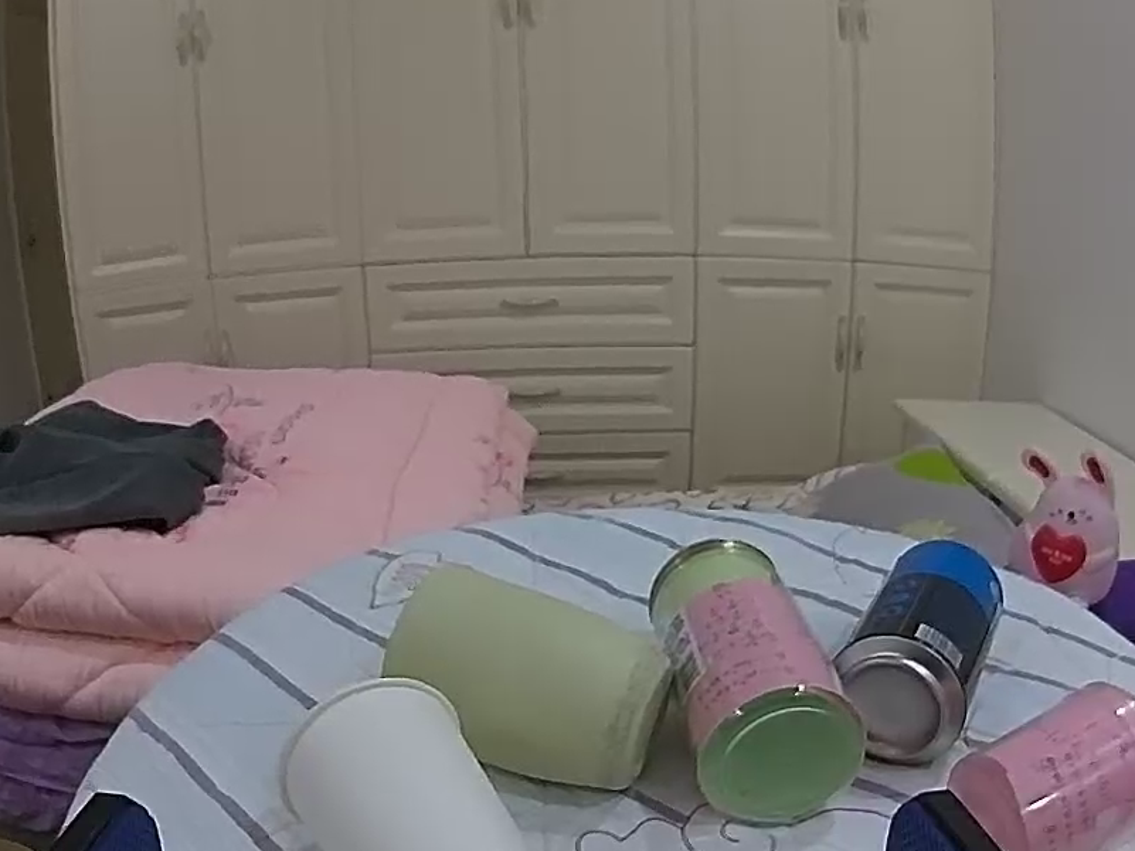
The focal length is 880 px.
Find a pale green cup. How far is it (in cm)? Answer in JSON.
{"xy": [533, 674], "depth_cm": 33.5}
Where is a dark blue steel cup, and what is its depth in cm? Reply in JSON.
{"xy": [918, 653], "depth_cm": 32.9}
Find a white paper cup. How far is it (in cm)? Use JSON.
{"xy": [415, 827], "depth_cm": 25.6}
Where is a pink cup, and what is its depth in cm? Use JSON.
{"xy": [1060, 780], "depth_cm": 25.3}
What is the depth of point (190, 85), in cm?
182.2
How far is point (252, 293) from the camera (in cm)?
203.2
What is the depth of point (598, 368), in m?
2.089
